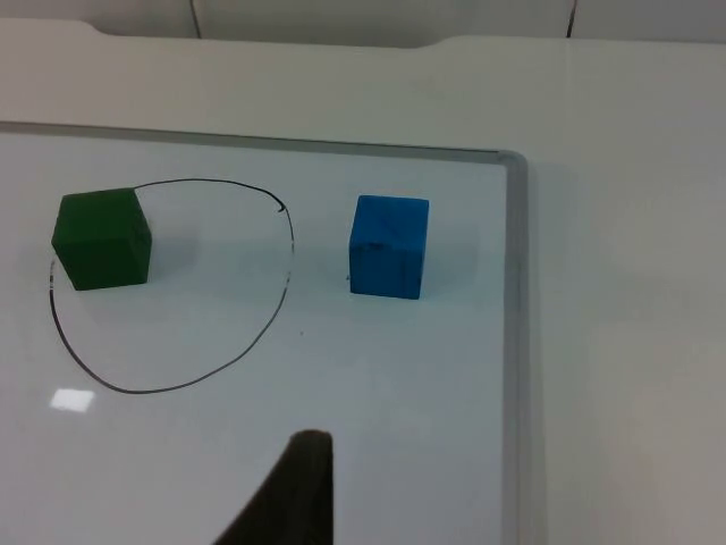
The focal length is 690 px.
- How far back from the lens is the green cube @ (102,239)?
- 46 centimeters.
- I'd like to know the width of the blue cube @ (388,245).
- 5 centimeters.
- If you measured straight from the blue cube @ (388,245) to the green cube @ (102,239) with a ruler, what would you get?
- 19 centimeters.
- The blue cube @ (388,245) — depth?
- 44 centimeters.
